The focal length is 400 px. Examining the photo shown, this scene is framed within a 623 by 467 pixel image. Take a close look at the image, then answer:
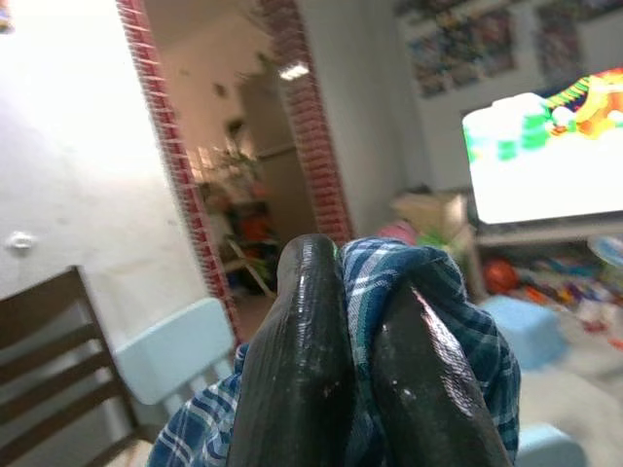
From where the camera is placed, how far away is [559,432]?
447 millimetres

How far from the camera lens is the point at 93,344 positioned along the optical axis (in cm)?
96.9

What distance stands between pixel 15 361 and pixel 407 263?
1.064 metres

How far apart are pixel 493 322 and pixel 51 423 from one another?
1.065 meters

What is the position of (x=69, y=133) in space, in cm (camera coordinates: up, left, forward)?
(25.8, 64.0, 102.2)

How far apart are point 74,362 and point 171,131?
2.284ft

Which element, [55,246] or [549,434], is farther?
[55,246]

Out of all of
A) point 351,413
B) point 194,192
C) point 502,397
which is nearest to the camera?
point 351,413

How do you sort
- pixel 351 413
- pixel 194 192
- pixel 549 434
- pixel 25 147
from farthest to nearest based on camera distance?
pixel 194 192, pixel 25 147, pixel 549 434, pixel 351 413

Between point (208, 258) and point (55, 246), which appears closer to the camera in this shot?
point (55, 246)

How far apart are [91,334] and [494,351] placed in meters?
1.081

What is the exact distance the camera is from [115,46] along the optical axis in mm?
1132

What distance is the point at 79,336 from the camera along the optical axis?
944 mm

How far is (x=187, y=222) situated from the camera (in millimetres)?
1232

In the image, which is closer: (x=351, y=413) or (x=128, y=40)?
(x=351, y=413)

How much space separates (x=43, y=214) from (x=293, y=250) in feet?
3.594

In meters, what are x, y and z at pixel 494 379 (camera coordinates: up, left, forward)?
(-0.032, -0.038, 0.085)

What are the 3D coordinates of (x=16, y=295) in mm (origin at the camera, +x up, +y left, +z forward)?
(-138, 670, 880)

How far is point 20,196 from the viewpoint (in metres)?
0.930

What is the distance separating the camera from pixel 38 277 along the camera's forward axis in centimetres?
93.4

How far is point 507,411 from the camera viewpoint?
9.5cm

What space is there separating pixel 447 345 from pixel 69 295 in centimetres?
108.7

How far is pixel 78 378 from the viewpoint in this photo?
922 millimetres
